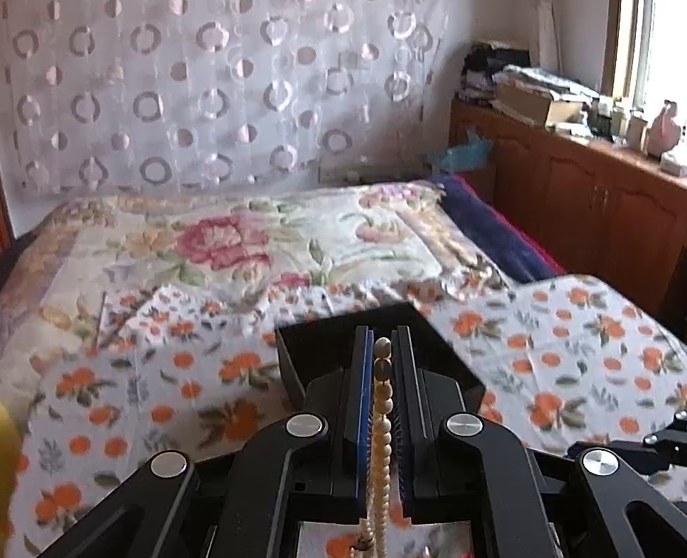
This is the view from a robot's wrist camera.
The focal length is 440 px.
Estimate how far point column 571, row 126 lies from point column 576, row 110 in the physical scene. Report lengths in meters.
It comes to 0.099 m.
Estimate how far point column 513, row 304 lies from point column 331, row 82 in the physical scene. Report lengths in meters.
It comes to 1.828 m.
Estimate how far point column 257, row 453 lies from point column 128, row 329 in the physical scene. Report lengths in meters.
It comes to 0.804 m.
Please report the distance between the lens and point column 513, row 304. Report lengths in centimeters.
Close to 48.8 cm.
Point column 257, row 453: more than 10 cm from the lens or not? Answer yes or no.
No.
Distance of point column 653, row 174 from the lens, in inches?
About 45.5 in.
